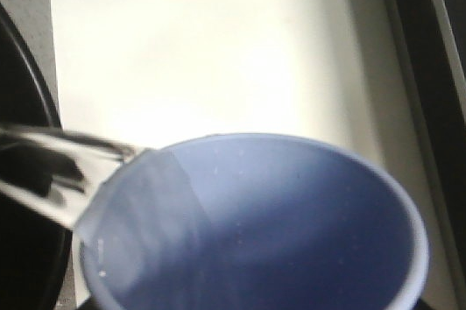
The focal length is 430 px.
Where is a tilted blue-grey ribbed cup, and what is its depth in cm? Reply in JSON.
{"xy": [262, 250], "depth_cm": 14.6}
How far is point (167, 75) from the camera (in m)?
0.383
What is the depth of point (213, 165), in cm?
13.0
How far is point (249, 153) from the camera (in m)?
0.130
